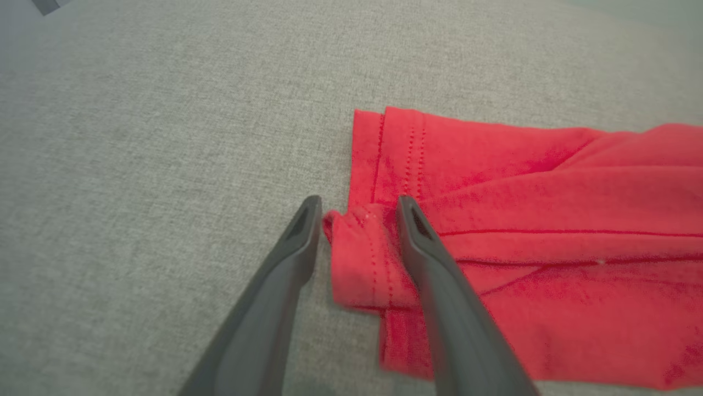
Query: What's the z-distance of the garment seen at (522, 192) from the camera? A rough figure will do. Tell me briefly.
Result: 10 centimetres or so.
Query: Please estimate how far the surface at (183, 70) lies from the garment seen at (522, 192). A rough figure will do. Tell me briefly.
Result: roughly 19 centimetres
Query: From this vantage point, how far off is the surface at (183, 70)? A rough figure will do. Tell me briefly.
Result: Looks like 15 centimetres.
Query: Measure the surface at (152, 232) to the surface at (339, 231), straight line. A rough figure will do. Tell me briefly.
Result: Close to 7 centimetres.
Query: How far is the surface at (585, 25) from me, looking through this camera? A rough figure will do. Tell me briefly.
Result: 23 centimetres from the camera.
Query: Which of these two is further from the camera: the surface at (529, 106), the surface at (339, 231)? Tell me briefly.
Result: The surface at (529, 106) is farther.
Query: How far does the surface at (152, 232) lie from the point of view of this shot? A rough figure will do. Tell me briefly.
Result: 10 centimetres from the camera.
